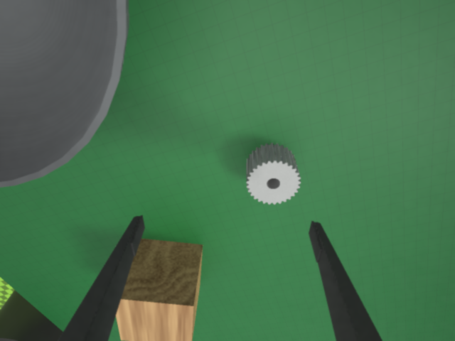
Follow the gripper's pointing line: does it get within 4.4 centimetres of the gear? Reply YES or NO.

YES

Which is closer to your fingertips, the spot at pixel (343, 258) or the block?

the block

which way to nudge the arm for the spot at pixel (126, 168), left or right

left

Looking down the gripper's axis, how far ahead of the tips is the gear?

approximately 3.9 centimetres

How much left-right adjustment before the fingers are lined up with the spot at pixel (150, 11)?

4.1 centimetres left

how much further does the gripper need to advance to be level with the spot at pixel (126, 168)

approximately 6.2 centimetres

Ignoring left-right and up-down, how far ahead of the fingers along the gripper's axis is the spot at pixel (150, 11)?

approximately 6.4 centimetres

